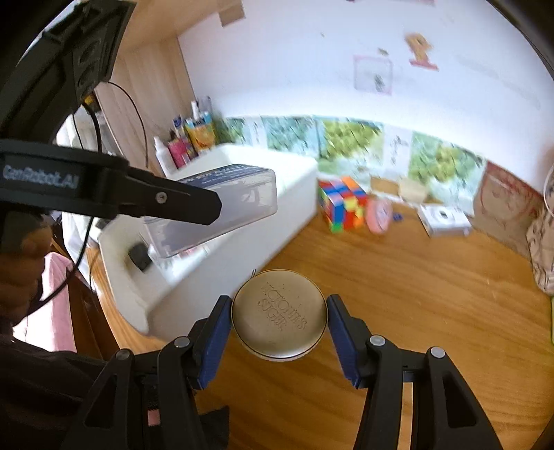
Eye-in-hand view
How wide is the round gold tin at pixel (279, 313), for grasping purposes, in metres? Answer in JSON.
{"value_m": 0.051}
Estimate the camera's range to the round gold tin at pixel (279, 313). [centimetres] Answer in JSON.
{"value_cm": 10.8}
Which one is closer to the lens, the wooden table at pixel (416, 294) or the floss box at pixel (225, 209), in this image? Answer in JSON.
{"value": "floss box"}
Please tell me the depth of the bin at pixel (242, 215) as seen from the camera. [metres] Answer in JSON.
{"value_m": 0.129}
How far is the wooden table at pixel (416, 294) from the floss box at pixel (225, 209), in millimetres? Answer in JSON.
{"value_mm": 236}
